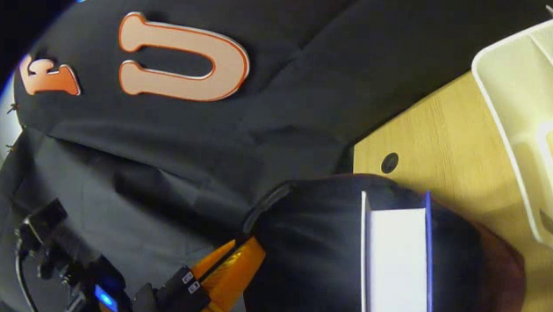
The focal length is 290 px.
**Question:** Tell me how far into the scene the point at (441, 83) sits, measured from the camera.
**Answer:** 52.2 cm

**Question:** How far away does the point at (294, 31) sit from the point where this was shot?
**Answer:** 43.3 cm

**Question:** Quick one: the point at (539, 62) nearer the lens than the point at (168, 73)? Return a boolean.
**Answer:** true

